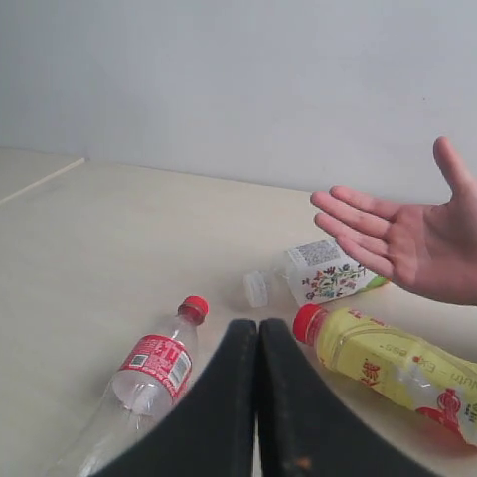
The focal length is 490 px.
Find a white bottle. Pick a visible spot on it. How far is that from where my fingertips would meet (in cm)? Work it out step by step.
Where the fingertips would meet: at (260, 356), depth ≈ 12.0 cm
White bottle: at (314, 270), depth ≈ 55.4 cm
Forward = object depth - fingertip depth = 55.4 - 12.0 = 43.4 cm
Right of the fingertips ≈ 6.6 cm
Down from the fingertips ≈ 2.5 cm
Straight-line distance = sqrt(forward^2 + right^2 + down^2) = sqrt(43.4^2 + 6.6^2 + 2.5^2) = 44.0 cm
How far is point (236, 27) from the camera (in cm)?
77.1
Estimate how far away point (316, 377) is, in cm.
8.9
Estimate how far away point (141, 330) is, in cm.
59.1
